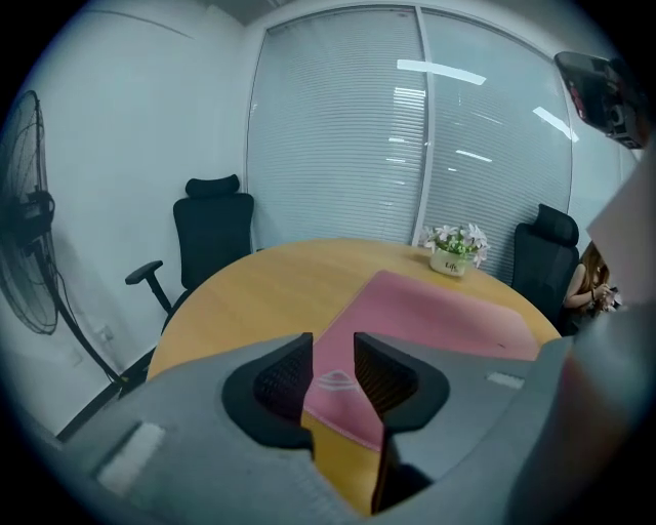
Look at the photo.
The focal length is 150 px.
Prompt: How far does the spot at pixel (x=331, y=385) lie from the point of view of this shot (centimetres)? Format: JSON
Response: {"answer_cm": 16.3}

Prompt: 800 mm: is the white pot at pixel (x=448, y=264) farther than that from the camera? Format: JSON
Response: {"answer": false}

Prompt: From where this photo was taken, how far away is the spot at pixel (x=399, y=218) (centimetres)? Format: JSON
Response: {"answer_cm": 77.1}

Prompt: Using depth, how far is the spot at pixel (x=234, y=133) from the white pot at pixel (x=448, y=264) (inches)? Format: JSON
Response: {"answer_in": 60.7}

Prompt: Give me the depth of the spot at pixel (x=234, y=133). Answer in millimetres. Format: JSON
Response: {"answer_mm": 862}

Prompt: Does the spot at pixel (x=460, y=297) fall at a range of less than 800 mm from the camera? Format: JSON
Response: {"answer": true}

